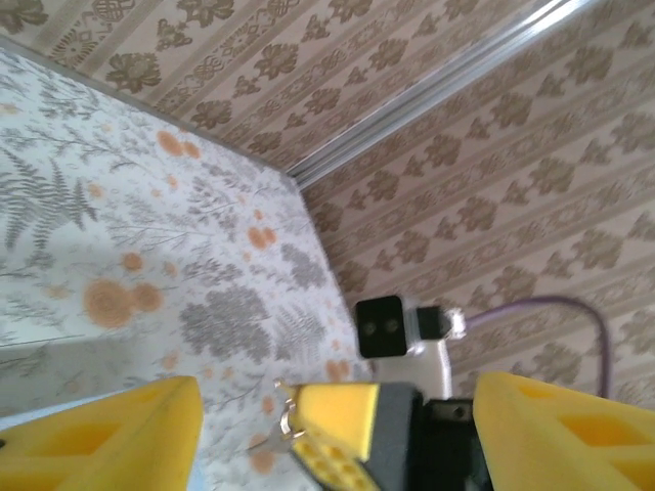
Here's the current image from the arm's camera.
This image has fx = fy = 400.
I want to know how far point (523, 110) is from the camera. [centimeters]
Looks like 70.4 centimeters.
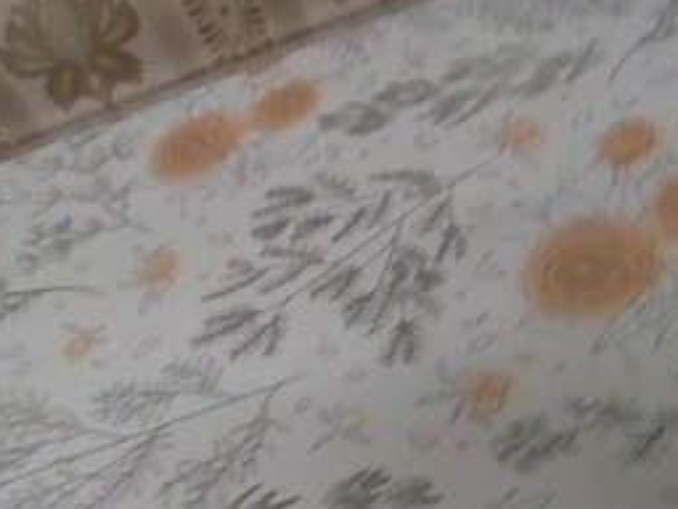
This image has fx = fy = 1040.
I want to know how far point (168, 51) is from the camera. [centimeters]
Looks like 48.7 centimeters.
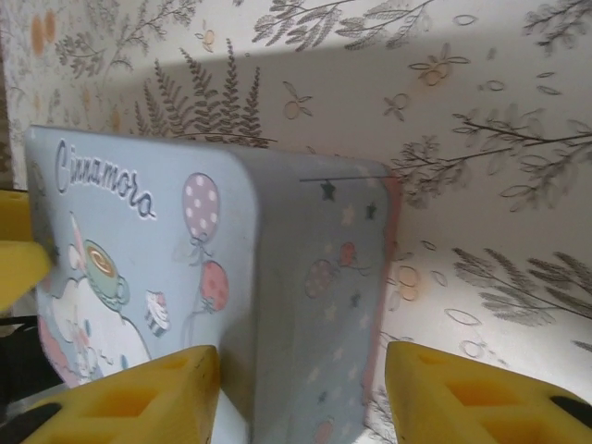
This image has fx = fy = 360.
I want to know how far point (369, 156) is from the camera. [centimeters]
Looks like 14.0 centimeters.
